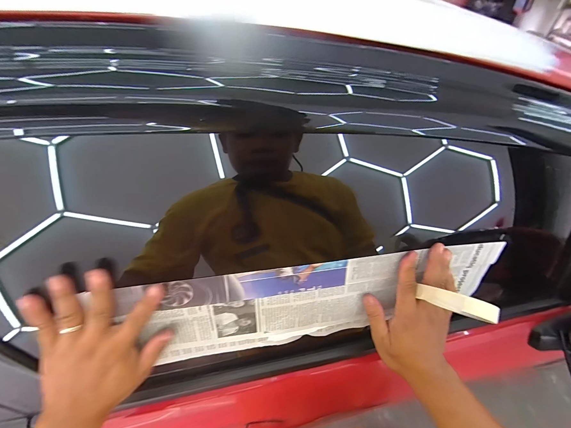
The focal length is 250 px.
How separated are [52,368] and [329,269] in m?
0.33

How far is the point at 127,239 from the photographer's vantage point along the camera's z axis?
155.4 cm

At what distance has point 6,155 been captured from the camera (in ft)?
3.80

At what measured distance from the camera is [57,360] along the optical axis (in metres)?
0.27

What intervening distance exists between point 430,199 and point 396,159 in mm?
505

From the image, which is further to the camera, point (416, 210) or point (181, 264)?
point (416, 210)

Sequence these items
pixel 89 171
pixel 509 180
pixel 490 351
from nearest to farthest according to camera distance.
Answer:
1. pixel 490 351
2. pixel 89 171
3. pixel 509 180

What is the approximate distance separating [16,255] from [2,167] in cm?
41.8

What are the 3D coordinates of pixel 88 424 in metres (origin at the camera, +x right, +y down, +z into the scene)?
(-0.212, 0.227, 0.272)

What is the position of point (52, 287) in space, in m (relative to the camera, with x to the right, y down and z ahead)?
(-0.232, 0.073, 0.251)

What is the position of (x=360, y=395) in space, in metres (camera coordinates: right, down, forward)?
(0.170, 0.408, 0.570)

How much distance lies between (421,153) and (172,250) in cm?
155.1

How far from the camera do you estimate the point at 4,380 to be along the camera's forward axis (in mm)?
340

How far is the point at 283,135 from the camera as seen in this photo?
1.824 feet

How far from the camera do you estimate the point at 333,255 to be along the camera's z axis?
576mm

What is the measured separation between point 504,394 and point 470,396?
1208 millimetres

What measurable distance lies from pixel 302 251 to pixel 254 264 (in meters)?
0.11

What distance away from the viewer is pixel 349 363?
22.74 inches

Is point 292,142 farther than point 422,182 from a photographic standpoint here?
No

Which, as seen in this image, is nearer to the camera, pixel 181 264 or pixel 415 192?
pixel 181 264

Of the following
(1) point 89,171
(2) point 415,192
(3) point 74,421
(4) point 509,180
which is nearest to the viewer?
(3) point 74,421

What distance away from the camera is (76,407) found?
0.880 feet

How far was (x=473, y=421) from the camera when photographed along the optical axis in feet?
1.00
